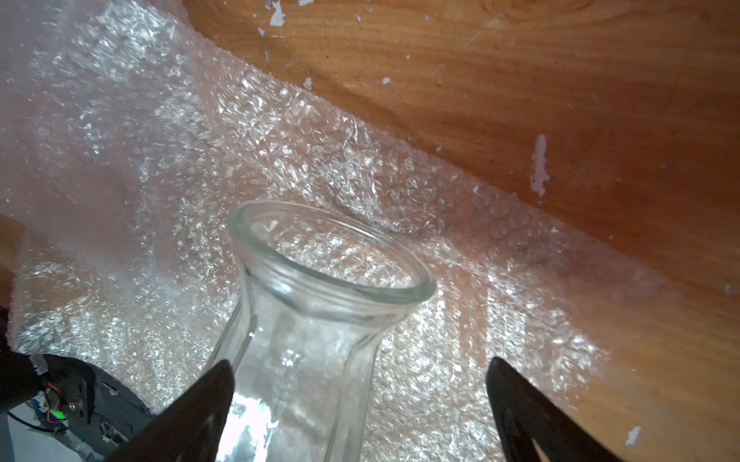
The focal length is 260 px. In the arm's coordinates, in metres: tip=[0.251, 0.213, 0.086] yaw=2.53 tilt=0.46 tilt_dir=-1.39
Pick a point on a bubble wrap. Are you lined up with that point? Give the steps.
Bubble wrap: at (150, 132)
Spot straight below the gripper: (402, 295)
Error right in the image: about -0.207 m
Error up in the image: about 0.102 m
Image right, in the arm's axes = (cos(yaw), sin(yaw)) = (cos(2.53), sin(2.53)) = (-0.819, 0.574)
Image up, in the arm's axes = (-sin(yaw), cos(yaw)) = (-0.574, -0.819)
Move = error right * image right + error up * image up = -0.207 * (-0.819, 0.574) + 0.102 * (-0.574, -0.819) = (0.111, -0.202) m
New position = tip + move = (0.251, 0.213) + (0.111, -0.202) = (0.362, 0.011) m
Distance to move = sqrt(0.111^2 + (-0.202)^2) = 0.230 m
Lined up (within 0.02 m)? 0.230 >= 0.02, so no
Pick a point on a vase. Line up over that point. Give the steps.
Vase: at (332, 266)
Spot straight below the gripper: (402, 295)
Error right in the image: about -0.048 m
Error up in the image: about 0.013 m
Image right, in the arm's axes = (cos(yaw), sin(yaw)) = (cos(2.53), sin(2.53)) = (-0.819, 0.574)
Image up, in the arm's axes = (-sin(yaw), cos(yaw)) = (-0.574, -0.819)
Move = error right * image right + error up * image up = -0.048 * (-0.819, 0.574) + 0.013 * (-0.574, -0.819) = (0.032, -0.038) m
New position = tip + move = (0.251, 0.213) + (0.032, -0.038) = (0.283, 0.175) m
Distance to move = sqrt(0.032^2 + (-0.038)^2) = 0.050 m
Already lined up (within 0.02 m)? 0.050 >= 0.02, so no
